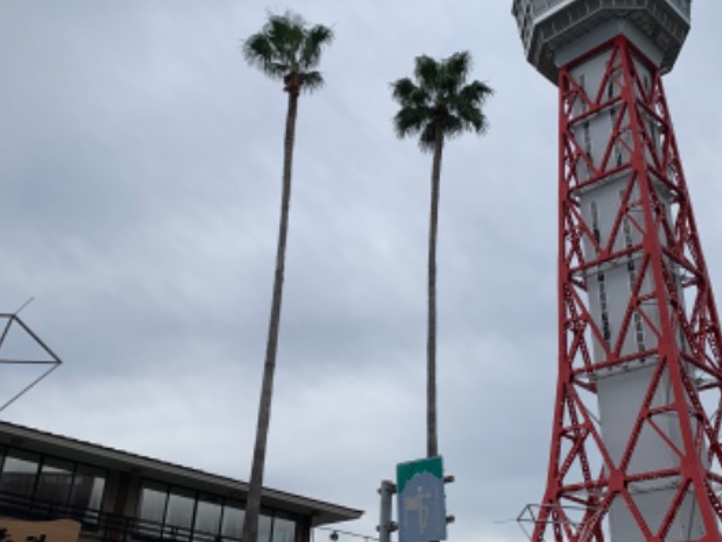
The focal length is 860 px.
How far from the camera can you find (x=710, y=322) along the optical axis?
57015 mm

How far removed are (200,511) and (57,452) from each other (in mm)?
6231

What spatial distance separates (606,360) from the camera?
5420 centimetres

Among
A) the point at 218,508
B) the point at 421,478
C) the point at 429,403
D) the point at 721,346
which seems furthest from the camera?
the point at 721,346

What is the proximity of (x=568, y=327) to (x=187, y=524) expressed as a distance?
33.0m

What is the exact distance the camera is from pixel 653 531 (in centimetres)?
4942

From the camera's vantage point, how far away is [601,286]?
57.9m

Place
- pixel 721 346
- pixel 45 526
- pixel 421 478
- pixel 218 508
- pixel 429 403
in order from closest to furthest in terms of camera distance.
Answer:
pixel 421 478, pixel 45 526, pixel 429 403, pixel 218 508, pixel 721 346

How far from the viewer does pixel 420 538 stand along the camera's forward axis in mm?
18349

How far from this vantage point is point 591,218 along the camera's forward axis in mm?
60732

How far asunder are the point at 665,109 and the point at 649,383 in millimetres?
23474

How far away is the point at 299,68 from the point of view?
103 ft

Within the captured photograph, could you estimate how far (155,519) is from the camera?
31.6 meters

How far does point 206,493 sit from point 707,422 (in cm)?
3210

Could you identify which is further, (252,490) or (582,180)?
(582,180)

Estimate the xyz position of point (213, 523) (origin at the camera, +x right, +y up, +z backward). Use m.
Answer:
(-5.75, -9.83, -33.46)

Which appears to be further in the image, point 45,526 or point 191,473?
point 191,473

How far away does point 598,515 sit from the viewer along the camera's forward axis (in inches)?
1997

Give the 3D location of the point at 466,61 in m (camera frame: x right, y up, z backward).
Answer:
(4.26, 8.44, -34.67)

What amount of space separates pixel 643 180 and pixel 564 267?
7.96 metres

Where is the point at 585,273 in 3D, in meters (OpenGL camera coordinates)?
(15.38, -0.14, -59.02)

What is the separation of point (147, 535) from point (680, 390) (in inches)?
1236

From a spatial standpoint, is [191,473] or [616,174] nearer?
[191,473]
